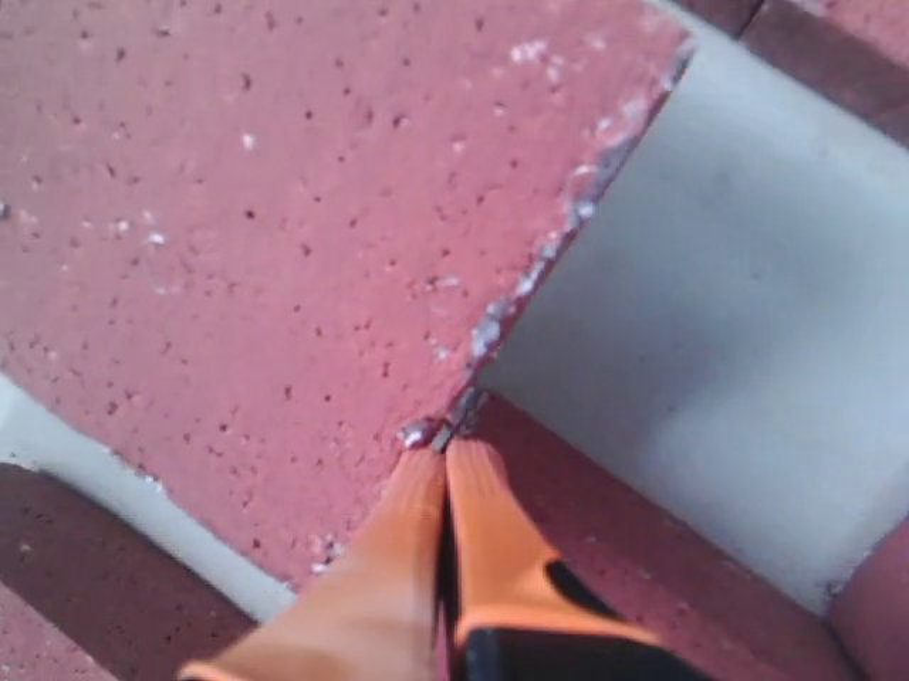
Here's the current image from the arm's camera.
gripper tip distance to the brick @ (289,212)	59 millimeters
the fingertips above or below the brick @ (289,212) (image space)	below
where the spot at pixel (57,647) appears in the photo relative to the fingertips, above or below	below
